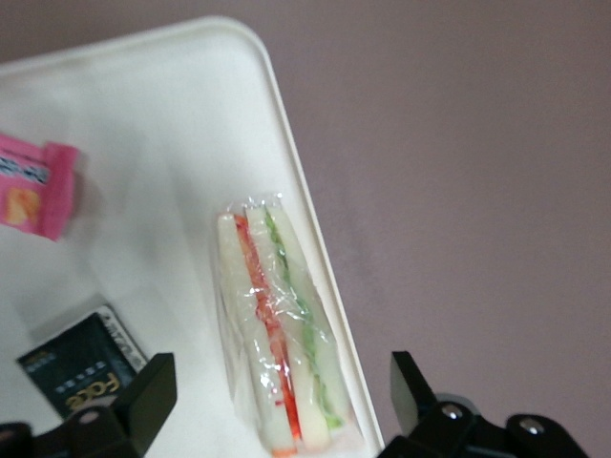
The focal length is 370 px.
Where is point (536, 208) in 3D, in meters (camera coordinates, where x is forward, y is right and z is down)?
(0.293, 0.182, -0.017)

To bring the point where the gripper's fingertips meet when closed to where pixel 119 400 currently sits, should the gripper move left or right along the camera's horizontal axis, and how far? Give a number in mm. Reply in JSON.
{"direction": "left", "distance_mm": 45}

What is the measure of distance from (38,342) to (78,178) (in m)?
0.110

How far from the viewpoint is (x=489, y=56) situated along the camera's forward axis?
281mm

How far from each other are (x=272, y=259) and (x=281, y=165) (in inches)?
2.62

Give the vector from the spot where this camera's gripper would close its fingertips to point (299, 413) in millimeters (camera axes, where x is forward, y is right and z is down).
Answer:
(78, 3, 64)

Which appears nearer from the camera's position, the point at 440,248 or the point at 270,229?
the point at 270,229

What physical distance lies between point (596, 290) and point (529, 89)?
0.577 feet

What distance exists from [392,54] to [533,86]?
11.8 centimetres

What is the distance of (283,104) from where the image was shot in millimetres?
259

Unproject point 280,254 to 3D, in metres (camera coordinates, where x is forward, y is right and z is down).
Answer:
(0.251, -0.020, 0.017)

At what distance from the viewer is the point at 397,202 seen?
0.904 ft

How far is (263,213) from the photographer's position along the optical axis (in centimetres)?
25.5

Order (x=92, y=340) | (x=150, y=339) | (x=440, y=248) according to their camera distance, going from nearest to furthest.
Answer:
(x=92, y=340), (x=150, y=339), (x=440, y=248)

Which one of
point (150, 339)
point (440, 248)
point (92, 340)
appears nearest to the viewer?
point (92, 340)

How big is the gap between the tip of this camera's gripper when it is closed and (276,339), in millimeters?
81

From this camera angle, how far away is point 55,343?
0.218 metres

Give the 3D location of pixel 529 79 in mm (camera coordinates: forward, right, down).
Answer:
(287, 173, -118)

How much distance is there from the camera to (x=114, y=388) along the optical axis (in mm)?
223

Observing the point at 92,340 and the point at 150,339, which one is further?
the point at 150,339

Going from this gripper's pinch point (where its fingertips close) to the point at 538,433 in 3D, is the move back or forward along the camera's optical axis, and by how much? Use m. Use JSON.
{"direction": "back", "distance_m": 0.069}

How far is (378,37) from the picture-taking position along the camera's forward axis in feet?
0.877

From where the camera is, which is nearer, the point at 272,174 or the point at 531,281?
the point at 272,174

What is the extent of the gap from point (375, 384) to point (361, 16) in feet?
0.897

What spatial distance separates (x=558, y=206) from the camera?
296 mm

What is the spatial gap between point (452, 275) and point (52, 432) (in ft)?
0.857

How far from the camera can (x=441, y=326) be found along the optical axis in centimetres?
28.6
